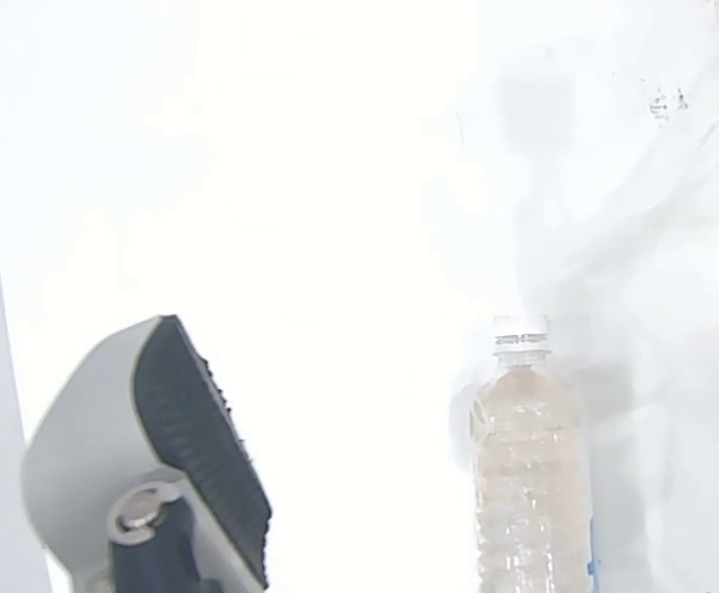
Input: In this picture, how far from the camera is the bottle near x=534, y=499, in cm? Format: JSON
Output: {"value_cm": 26.5}
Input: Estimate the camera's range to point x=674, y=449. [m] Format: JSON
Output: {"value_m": 0.312}
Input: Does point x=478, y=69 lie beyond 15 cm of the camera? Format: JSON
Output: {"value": true}
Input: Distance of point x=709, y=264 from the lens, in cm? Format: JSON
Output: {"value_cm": 31.9}
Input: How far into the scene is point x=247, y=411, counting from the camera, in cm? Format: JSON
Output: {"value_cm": 35.8}
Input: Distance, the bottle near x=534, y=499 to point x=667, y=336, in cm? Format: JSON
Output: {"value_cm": 13.5}
